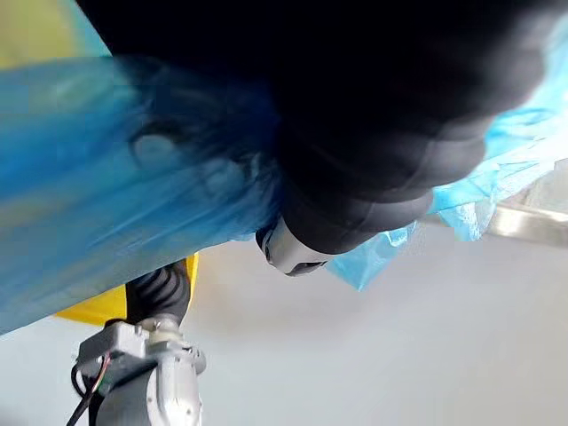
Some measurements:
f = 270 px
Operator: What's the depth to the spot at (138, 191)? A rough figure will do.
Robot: about 7 centimeters
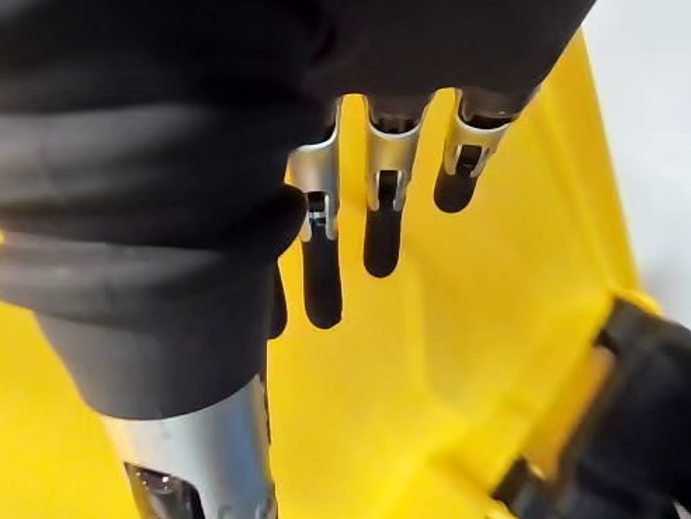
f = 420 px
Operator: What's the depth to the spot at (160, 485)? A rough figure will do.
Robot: about 6 centimeters
